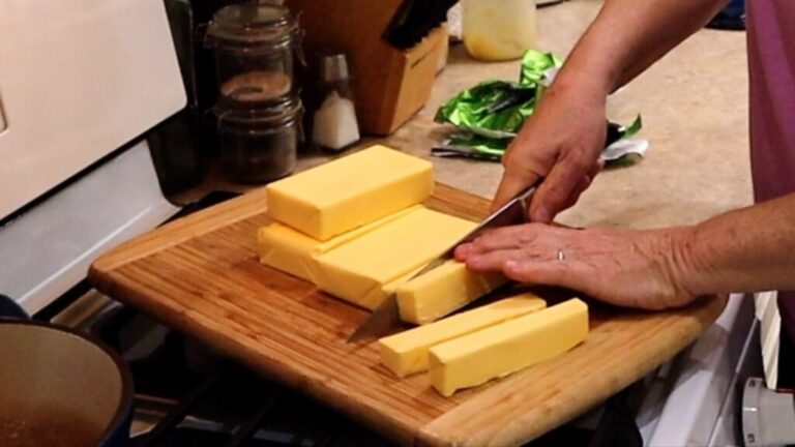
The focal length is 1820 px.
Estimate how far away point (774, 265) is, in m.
1.268
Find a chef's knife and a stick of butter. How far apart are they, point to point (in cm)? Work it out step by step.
Chef's knife: at (389, 305), depth ≈ 131.0 cm
Stick of butter: at (350, 191), depth ≈ 137.8 cm
Gap in the image plane ≈ 8.8 cm
Depth gap = 137.8 − 131.0 = 6.8 cm
Straight-line distance = √(gap in the image plane² + depth gap²) = √(8.8² + 6.8²) = 11.1 cm
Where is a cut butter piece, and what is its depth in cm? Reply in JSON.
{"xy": [445, 330], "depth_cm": 125.8}
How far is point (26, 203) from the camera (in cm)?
134.3
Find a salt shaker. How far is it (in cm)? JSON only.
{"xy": [333, 105], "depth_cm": 164.3}
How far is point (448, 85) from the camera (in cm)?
182.6
